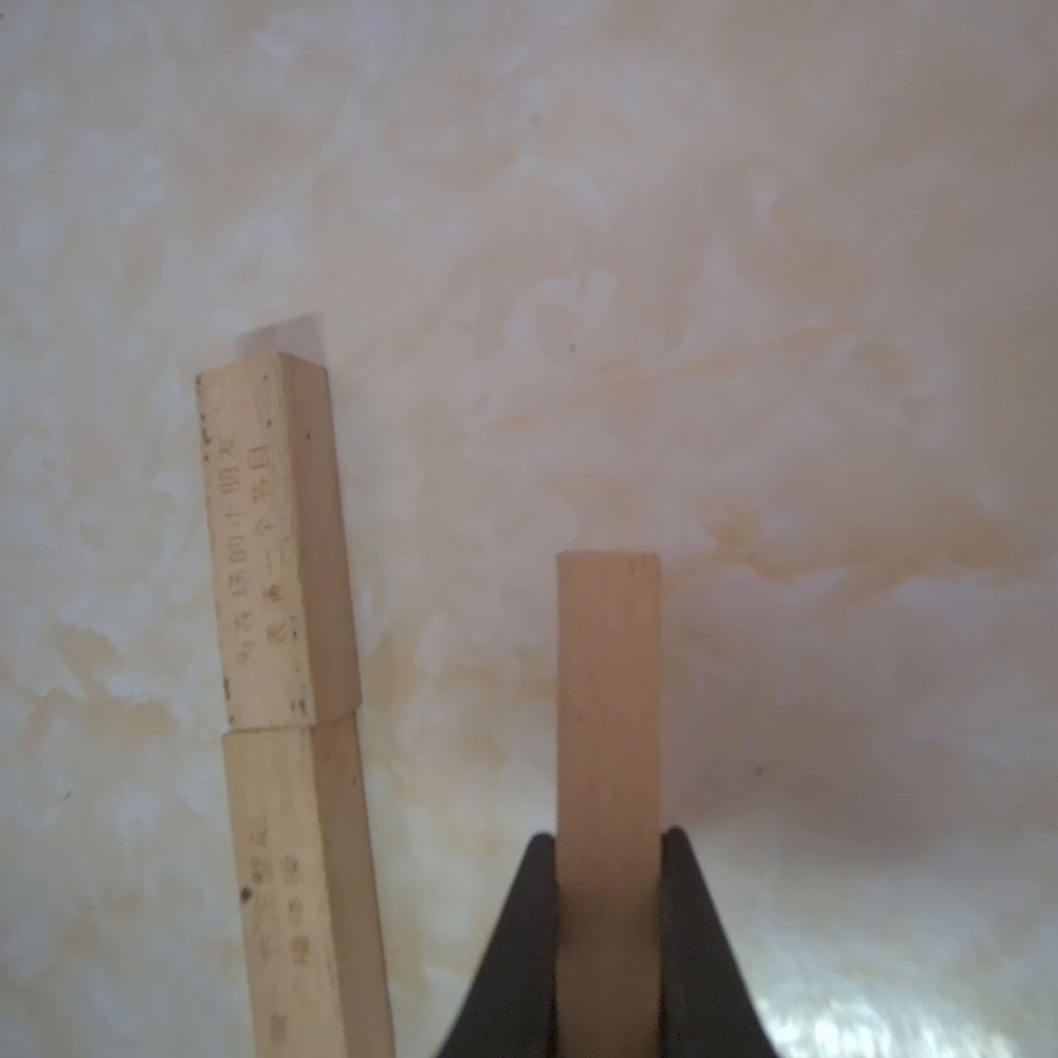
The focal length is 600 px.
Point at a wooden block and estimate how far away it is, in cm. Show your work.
Position in the image: (614, 1004)
Edge pixels: (558, 805), (660, 805)
Size in pixels = 660 − 558 = 102 px
Real size ≈ 1.3 cm
Distance = focal length × real size / size in pixels = 600 × 1.3 / 102 = 7.6 cm
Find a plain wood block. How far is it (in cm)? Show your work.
Position in the image: (267, 430)
Edge pixels: (257, 332), (296, 725)
Size in pixels = √((296 − 257)² + (725 − 332)²) = 395 px
Real size ≈ 9.0 cm
Distance = focal length × real size / size in pixels = 600 × 9.0 / 395 = 13.7 cm
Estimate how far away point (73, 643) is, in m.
0.17
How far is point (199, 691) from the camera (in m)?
0.15
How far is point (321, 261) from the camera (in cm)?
14.3
